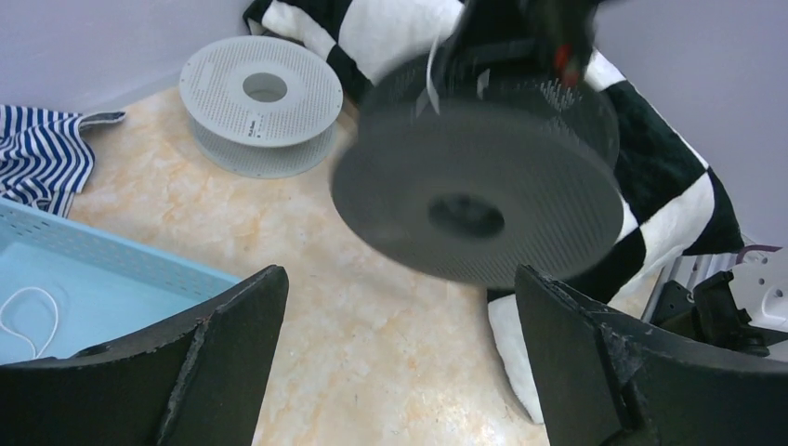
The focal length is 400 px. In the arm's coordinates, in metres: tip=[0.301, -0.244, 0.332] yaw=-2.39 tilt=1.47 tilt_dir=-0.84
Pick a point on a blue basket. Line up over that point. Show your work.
Blue basket: pixel (119, 285)
Where the gripper would land: (331, 414)
Offset right in the picture ≈ -0.231 m
Offset up in the picture ≈ 0.109 m
Picture right, in the arm's axes = (cos(yaw), sin(yaw)) = (cos(-2.39), sin(-2.39)) = (-0.731, -0.683)
Picture up, in the arm's axes = (-sin(yaw), cos(yaw)) = (0.683, -0.731)
Move = offset right · picture right + offset up · picture up = -0.231 · (-0.731, -0.683) + 0.109 · (0.683, -0.731) = (0.243, 0.078) m
Target = tip + move = (0.301, -0.244) + (0.243, 0.078) = (0.544, -0.166) m
Length of the move = √(0.243² + 0.078²) = 0.255 m
Lined up before moving (within 0.02 m)? 0.255 ≥ 0.02, so no
